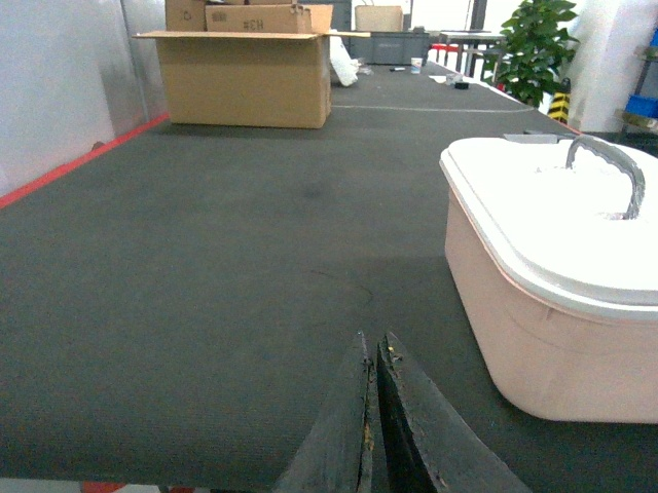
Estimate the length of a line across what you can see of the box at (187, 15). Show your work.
Real span ≈ 10.6 cm
Opposite edges: (166, 15), (205, 15)
Span in the image = 205 - 166 = 39 px
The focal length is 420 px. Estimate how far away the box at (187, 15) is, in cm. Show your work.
Depth = focal length × real span / span in the image = 420 × 10.6 / 39 = 114.2 cm
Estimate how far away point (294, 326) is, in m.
0.447
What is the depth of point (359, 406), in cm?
7.5
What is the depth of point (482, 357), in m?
0.406
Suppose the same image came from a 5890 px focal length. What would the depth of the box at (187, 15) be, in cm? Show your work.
Depth = focal length × real span / span in the image = 5890 × 10.6 / 39 = 1600.9 cm
